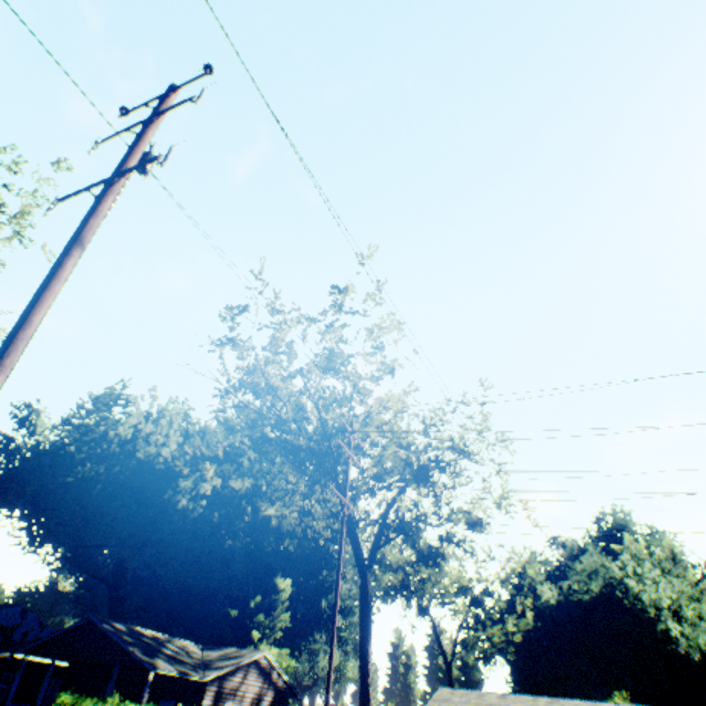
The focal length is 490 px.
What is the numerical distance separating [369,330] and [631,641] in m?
39.9

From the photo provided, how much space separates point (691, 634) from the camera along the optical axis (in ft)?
142

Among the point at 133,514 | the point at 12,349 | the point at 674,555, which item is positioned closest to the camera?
the point at 12,349

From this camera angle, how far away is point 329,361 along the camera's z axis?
29.5 m

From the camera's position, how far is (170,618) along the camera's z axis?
55.4 metres

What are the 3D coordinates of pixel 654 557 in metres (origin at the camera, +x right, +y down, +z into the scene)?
(35.35, 24.30, 59.81)

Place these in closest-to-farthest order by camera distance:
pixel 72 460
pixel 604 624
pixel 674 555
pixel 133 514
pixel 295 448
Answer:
pixel 295 448 → pixel 604 624 → pixel 72 460 → pixel 133 514 → pixel 674 555

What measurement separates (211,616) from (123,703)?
1498 inches

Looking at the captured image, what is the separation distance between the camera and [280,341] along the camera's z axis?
3227 cm

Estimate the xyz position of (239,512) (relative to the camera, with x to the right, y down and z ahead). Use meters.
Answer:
(-12.84, 17.83, 53.36)

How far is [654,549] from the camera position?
6489cm

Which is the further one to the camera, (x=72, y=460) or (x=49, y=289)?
(x=72, y=460)

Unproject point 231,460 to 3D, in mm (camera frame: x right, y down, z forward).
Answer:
(-15374, 13575, 59942)

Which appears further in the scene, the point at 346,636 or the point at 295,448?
the point at 346,636

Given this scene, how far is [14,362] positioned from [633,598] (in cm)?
5686

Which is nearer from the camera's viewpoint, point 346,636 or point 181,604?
point 181,604

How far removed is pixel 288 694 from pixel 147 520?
97.9ft

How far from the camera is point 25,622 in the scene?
54198mm

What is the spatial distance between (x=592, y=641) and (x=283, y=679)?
1239 inches

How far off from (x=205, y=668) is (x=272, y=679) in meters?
7.32

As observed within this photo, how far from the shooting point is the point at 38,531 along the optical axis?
51.7 meters

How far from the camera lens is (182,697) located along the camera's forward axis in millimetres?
28530

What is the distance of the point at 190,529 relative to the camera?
153ft
